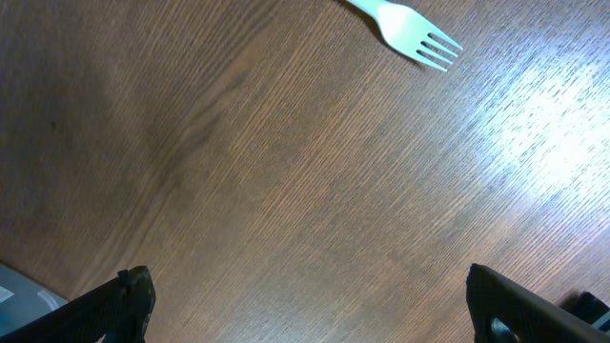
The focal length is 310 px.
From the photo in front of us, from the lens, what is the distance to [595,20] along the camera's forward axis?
200 mm

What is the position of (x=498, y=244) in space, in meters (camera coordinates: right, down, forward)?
(0.157, 0.059, 0.244)

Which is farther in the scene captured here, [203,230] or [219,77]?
[203,230]

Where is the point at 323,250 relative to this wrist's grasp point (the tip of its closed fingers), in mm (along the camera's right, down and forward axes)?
(18, 31, 160)

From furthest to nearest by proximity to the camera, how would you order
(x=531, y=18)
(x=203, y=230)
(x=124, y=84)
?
(x=203, y=230), (x=124, y=84), (x=531, y=18)

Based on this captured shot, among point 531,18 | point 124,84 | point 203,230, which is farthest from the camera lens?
point 203,230

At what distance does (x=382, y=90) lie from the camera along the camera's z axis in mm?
219

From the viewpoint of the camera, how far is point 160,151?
0.24 metres

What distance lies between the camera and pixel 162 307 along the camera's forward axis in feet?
0.92

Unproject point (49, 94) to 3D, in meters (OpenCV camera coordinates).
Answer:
(-0.195, -0.058, 0.236)

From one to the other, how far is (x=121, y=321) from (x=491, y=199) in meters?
0.25

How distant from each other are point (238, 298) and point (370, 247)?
12.5cm

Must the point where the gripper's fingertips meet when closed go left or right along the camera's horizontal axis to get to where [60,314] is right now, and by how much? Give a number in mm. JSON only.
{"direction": "left", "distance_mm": 51}

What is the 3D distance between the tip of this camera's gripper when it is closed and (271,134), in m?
0.15

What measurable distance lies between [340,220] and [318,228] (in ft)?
0.06

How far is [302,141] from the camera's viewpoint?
9.13 inches

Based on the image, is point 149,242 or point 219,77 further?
point 149,242

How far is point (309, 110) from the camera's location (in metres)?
0.23

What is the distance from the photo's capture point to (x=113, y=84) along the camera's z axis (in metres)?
0.23

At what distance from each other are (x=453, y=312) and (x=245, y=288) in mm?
181

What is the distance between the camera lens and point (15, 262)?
0.28 metres

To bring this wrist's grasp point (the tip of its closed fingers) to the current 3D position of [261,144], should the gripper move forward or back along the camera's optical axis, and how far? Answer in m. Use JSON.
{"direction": "forward", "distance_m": 0.140}

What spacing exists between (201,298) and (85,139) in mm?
165

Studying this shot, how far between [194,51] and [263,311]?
8.72 inches

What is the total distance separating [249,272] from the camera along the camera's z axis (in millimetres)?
265

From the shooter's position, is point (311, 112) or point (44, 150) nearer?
point (311, 112)

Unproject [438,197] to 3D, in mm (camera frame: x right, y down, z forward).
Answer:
(105, 21, 237)
